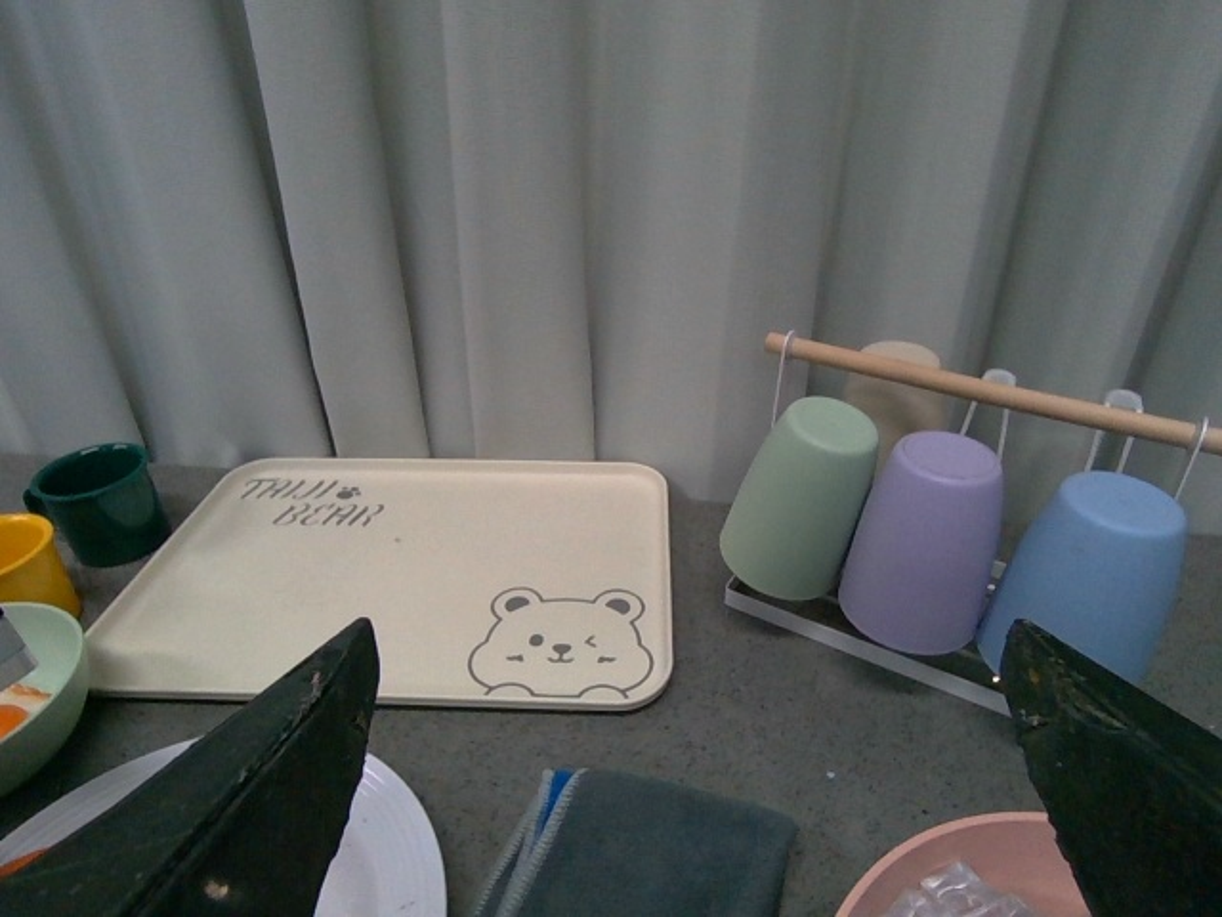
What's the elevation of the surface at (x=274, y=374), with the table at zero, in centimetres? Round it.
10
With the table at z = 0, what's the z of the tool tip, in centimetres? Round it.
28
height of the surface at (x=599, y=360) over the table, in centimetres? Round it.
11
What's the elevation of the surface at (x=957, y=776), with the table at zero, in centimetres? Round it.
0
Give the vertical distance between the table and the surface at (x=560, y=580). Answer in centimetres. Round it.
0
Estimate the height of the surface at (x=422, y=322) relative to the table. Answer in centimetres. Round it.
14
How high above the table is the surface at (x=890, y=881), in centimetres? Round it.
9
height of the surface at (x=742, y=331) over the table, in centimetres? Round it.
15
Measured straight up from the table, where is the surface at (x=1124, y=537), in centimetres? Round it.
15
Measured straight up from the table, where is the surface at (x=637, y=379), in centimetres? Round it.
10
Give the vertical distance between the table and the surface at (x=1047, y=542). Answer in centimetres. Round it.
13
